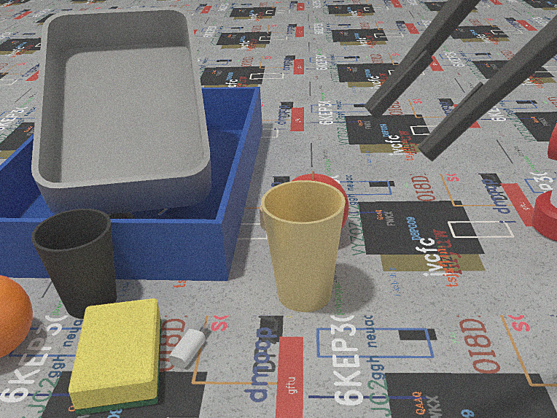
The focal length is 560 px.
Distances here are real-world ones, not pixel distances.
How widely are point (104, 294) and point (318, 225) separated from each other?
0.230 metres

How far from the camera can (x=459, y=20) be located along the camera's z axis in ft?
1.026

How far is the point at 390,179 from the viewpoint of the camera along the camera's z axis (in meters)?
0.789

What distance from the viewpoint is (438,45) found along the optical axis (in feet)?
1.032

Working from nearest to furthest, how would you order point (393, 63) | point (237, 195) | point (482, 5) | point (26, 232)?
1. point (26, 232)
2. point (237, 195)
3. point (393, 63)
4. point (482, 5)

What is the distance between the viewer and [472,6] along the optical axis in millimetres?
312

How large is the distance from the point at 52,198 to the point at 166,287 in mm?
158

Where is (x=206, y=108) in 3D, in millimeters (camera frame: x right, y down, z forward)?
(-118, -166, 930)

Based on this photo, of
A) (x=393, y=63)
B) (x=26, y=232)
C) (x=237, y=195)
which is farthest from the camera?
(x=393, y=63)

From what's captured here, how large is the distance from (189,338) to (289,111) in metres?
0.583

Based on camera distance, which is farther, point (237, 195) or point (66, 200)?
point (237, 195)

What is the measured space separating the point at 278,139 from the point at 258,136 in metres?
0.039

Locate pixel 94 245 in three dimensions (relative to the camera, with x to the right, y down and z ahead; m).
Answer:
(-0.171, 0.034, 0.526)

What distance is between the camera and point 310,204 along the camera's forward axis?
571mm

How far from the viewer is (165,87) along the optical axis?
764 millimetres

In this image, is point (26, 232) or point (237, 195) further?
point (237, 195)

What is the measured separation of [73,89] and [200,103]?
0.195 meters

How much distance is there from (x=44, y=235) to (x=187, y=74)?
327 millimetres

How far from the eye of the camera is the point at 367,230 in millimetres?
686

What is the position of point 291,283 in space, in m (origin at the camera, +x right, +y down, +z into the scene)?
(0.012, 0.072, 0.546)

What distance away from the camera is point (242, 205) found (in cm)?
72.0

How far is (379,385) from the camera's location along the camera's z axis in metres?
0.486

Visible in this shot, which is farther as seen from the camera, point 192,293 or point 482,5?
point 482,5
